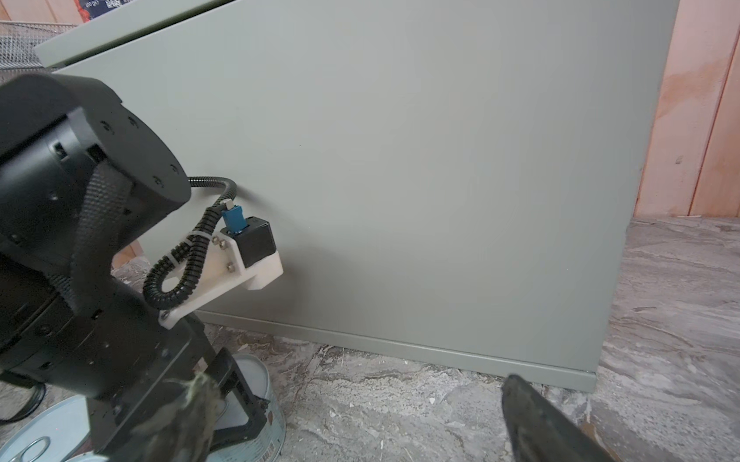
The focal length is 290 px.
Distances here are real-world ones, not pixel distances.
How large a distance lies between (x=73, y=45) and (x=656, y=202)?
0.813 m

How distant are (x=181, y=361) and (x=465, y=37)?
243 mm

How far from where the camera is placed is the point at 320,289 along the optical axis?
316 mm

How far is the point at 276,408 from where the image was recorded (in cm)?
26.7

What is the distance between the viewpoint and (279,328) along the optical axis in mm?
371

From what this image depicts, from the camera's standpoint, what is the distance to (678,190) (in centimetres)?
49.0

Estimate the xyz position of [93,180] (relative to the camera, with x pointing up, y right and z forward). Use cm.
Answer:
(1.8, -10.7, 10.8)

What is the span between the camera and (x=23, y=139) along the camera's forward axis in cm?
10.5

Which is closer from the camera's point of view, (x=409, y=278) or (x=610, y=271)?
(x=610, y=271)

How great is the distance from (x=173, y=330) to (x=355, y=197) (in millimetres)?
155

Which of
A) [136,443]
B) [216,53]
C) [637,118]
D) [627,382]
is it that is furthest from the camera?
[627,382]

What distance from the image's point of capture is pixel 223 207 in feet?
0.669

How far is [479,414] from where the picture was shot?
0.861ft

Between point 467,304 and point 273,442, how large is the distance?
0.656 feet

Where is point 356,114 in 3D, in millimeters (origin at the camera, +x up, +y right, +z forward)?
(82, -11, 218)

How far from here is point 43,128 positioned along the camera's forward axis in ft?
0.352

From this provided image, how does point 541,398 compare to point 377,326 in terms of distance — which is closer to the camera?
point 541,398

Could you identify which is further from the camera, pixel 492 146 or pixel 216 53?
pixel 216 53

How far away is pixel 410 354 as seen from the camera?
12.43 inches

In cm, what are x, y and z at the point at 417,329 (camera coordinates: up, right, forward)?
(-9.2, 4.7, 29.8)

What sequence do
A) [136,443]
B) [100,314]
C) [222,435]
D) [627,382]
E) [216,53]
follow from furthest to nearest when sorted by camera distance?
[627,382]
[216,53]
[222,435]
[100,314]
[136,443]

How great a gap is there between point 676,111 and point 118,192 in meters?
0.671

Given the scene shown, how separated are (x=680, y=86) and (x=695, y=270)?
25.7 cm
